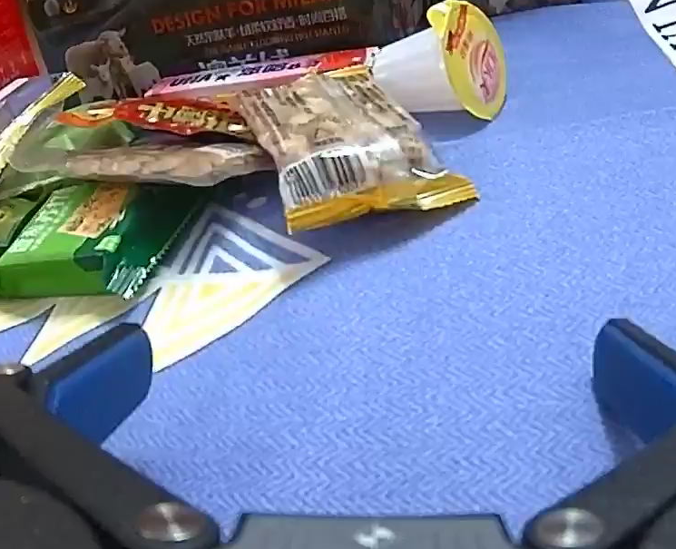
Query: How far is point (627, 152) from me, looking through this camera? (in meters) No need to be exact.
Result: Its depth is about 0.21 m.
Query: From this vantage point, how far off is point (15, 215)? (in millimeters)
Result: That's 254 mm.
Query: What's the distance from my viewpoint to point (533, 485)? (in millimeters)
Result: Depth: 136 mm.
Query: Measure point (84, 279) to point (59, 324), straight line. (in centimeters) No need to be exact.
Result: Just about 2 cm.
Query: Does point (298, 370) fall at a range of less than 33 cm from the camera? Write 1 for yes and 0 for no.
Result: 1
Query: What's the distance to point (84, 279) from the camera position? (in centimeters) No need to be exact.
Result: Approximately 22 cm.
